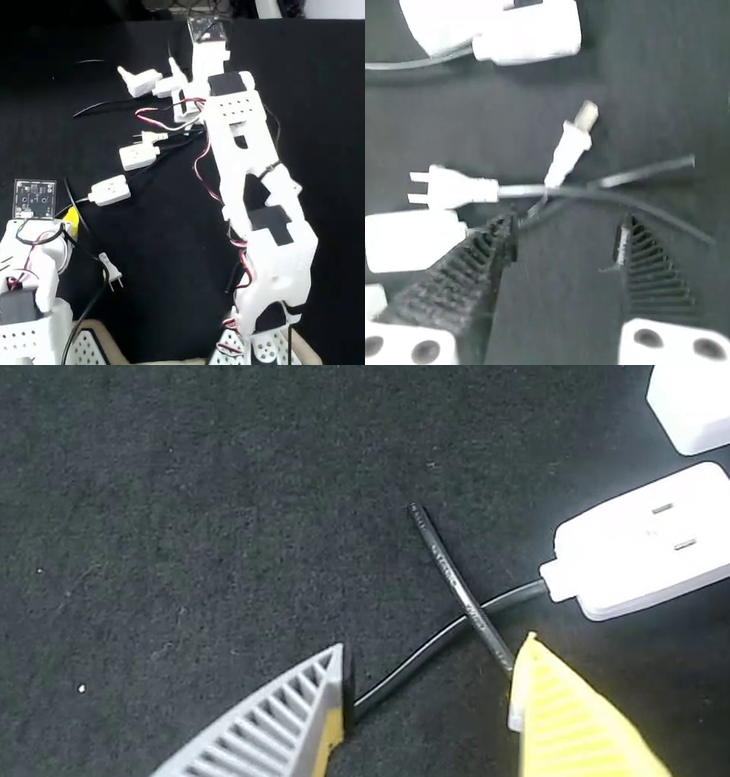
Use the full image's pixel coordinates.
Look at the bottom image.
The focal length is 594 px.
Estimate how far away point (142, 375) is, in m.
0.243
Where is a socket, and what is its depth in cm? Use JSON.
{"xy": [661, 542], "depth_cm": 16.2}
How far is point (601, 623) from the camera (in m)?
0.176
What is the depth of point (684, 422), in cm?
17.8
